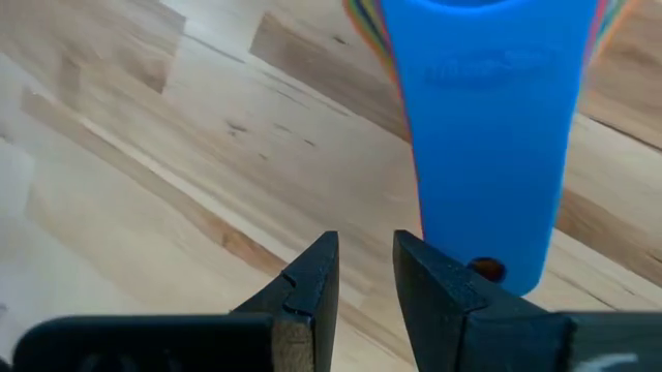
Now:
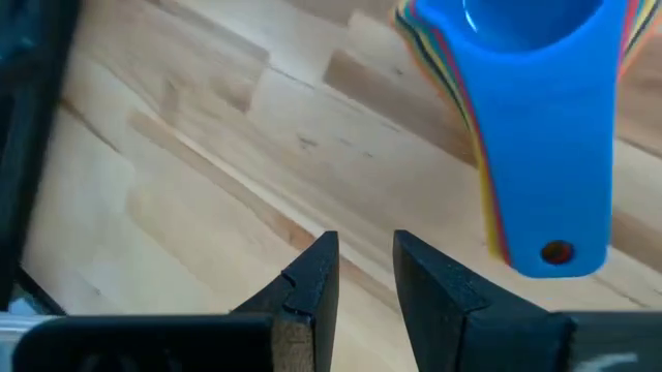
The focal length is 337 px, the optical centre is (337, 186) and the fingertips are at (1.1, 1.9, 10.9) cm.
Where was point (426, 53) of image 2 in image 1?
[363, 7]
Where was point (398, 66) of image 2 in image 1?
[338, 33]
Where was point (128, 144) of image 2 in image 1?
[23, 131]
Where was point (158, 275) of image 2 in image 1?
[74, 286]
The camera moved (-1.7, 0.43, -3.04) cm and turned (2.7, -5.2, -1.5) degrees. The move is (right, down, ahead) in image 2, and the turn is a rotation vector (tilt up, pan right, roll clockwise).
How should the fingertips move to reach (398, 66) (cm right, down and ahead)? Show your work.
Same point in image 1: (338, 33)
Lens distortion: small
Corrected for the turn = (338, 33) rotated by (-2.7, 5.2, 1.5) degrees = (372, 52)
Shift in x = 372 − 398 = -26 px
Pixels from centre = 372 − 337 = 35 px
Depth = (focal length × move right − pixels from centre × move ahead) / shift = (337 × (-1.7) − 35 × (-3.04)) / (-26) = (-572.9 − (-106.4)) / (-26) = -466.5 / (-26) = 17.9 cm
Right of the camera = (x − centre x) × depth / focal length = (398 − 337) × 17.9 / 337 = 3.2 cm
Down from the camera = (y − centre y) × depth / focal length = (66 − 186) × 17.9 / 337 = -6.4 cm
Offset = (right, down, depth) − fingertips = (3.2, -6.4, 17.9) − (1.1, 1.9, 10.9) = (2.1, -8.3, 7.0) cm
Between the fingers? no
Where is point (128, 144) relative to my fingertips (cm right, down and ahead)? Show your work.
Same point in image 1: (23, 131)
Lens distortion: small
Corrected for the turn = (23, 131) rotated by (-2.7, 5.2, 1.5) degrees = (79, 144)
Shift in x = 79 − 128 = -49 px
Pixels from centre = 79 − 337 = -258 px
Depth = (focal length × move right − pixels from centre × move ahead) / shift = (337 × (-1.7) − (-258) × (-3.04)) / (-49) = (-572.9 − 784.32) / (-49) = -1357.22 / (-49) = 27.7 cm
Right of the camera ≈ -17.4 cm
Down from the camera ≈ -3.6 cm
Offset = (right, down, depth) − fingertips = (-17.4, -3.6, 27.7) − (1.1, 1.9, 10.9) = (-18.5, -5.5, 16.8) cm
Between the fingers? no
